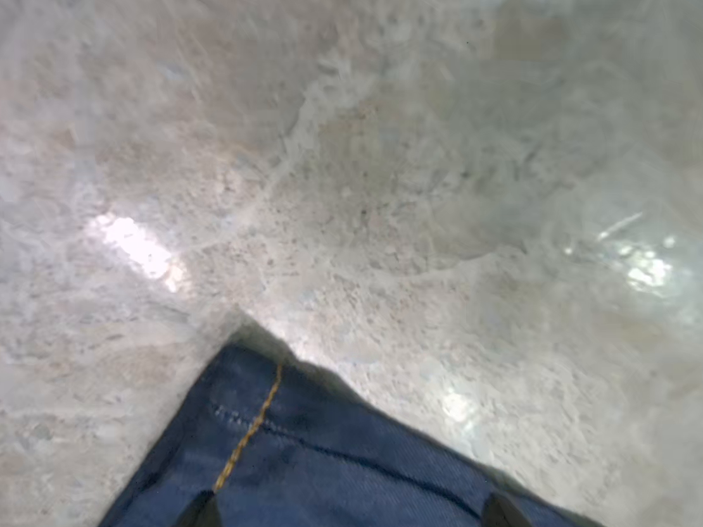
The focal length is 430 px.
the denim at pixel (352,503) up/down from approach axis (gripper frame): Down 3 cm.
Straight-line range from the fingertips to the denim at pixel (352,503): 4 cm.
